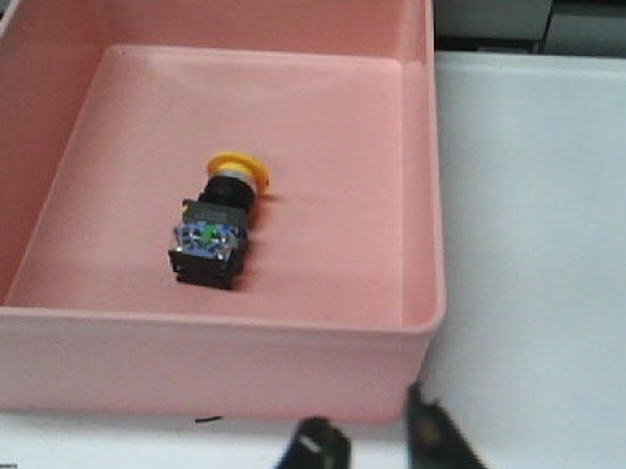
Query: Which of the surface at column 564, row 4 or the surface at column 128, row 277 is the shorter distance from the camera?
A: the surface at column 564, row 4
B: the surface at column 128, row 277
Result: B: the surface at column 128, row 277
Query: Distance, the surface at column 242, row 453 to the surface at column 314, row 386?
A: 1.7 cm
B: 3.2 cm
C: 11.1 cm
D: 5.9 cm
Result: D: 5.9 cm
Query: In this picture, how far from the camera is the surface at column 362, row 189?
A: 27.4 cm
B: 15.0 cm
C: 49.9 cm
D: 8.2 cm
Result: C: 49.9 cm
